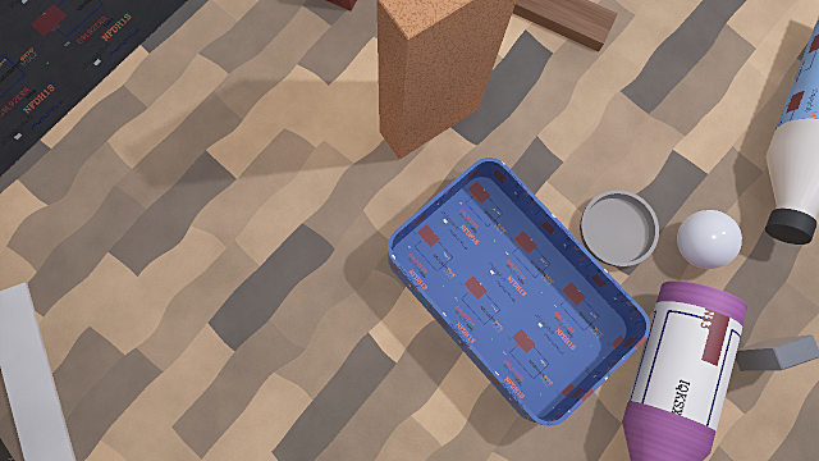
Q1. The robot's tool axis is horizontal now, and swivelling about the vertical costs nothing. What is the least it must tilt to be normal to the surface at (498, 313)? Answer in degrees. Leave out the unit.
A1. 90

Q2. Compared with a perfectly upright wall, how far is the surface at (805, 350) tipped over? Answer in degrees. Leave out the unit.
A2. 90

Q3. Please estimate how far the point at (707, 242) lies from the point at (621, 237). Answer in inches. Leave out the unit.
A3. 2.4

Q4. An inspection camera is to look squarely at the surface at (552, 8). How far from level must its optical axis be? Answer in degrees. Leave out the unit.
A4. 90

